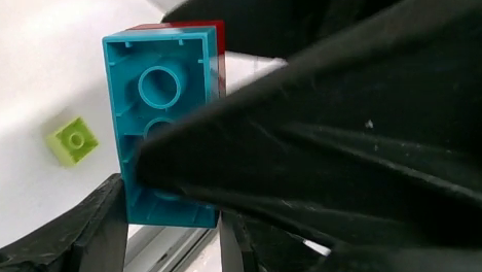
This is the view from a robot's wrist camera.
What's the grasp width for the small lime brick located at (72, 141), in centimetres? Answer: 3.5 centimetres
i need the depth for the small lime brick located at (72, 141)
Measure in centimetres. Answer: 34.1 centimetres
